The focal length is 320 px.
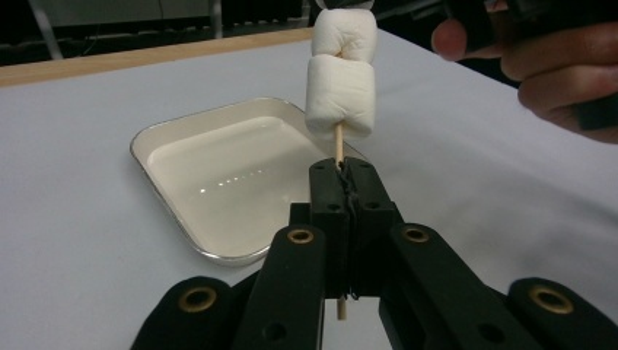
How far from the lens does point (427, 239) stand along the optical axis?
2.78 inches

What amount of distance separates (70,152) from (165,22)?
1.76m

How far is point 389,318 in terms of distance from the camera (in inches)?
2.88

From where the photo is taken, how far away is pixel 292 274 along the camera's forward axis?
0.197ft

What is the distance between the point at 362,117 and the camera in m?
0.11

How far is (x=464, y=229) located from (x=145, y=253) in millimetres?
226

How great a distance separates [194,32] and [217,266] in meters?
2.11

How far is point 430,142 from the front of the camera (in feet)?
1.09

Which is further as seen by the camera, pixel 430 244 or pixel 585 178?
pixel 585 178

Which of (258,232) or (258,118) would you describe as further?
(258,118)

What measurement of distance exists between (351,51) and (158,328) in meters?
0.10

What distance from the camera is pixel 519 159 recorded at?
331 mm

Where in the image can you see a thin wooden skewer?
(337, 146)

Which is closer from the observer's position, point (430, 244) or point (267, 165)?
point (430, 244)

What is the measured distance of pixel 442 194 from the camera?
0.27m

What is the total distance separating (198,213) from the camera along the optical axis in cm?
21.8

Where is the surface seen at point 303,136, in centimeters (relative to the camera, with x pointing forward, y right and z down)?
(30.1, -0.5, -3.7)

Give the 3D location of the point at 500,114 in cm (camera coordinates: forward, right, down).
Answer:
(40.4, 24.6, -7.8)
